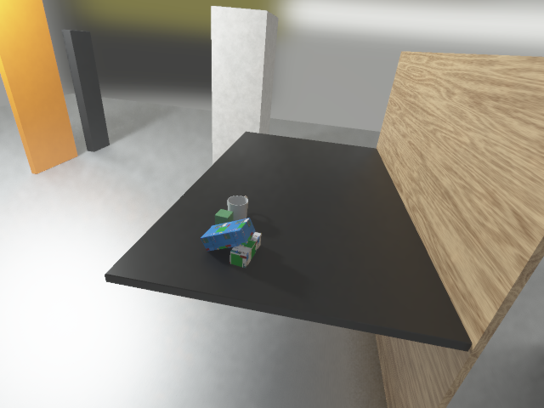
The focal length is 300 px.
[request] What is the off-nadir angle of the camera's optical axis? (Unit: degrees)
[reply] approx. 62 deg
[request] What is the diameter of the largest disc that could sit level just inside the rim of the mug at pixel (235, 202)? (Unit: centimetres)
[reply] approx. 7cm
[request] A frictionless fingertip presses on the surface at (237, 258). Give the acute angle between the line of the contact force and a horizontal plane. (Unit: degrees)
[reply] approx. 1 deg
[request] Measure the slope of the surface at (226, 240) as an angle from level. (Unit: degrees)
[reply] approx. 90 deg
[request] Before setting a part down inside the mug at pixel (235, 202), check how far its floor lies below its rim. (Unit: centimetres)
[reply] approx. 7cm
